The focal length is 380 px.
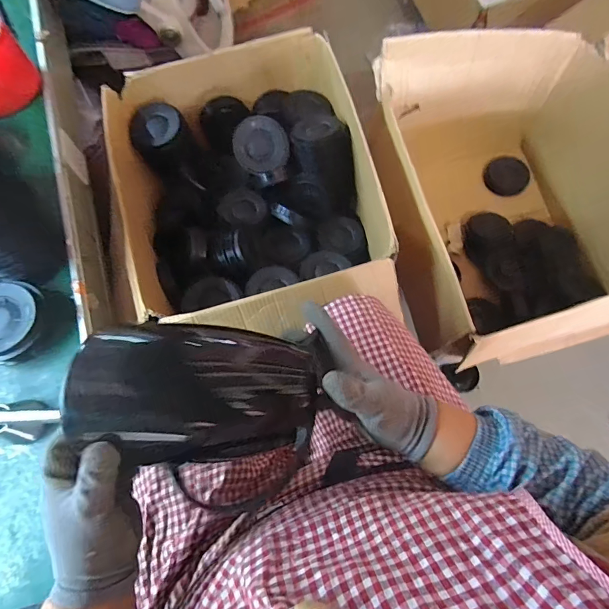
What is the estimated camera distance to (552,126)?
0.980 m

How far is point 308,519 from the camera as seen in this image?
307 mm

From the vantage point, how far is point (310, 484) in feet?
1.359

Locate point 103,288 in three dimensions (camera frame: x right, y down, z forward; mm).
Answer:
(-404, -30, 815)

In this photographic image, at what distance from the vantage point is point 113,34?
1.305 metres

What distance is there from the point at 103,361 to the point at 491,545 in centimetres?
31.8

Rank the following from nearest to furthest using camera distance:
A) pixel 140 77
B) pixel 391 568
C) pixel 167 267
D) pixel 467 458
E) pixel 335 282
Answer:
pixel 391 568, pixel 467 458, pixel 335 282, pixel 167 267, pixel 140 77

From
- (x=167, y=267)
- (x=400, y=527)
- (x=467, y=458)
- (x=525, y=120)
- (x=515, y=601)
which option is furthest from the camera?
(x=525, y=120)

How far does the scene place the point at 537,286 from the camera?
0.946m

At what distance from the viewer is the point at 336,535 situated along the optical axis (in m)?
0.284

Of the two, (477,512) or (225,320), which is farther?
(225,320)

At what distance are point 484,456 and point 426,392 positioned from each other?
0.142 metres

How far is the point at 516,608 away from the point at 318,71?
104.2cm

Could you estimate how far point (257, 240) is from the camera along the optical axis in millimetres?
888

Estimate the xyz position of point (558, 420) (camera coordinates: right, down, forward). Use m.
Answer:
(0.823, 0.377, 1.160)

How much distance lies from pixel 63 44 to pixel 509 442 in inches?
53.99

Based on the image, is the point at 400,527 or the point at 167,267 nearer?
the point at 400,527

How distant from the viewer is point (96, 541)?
29.9cm

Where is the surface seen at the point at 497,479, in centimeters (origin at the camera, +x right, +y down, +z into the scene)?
(16.3, 14.8, 30.5)

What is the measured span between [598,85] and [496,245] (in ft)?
1.289

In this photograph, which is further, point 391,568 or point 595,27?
point 595,27

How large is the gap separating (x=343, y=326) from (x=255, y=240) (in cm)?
44.1

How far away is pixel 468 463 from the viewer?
0.317m
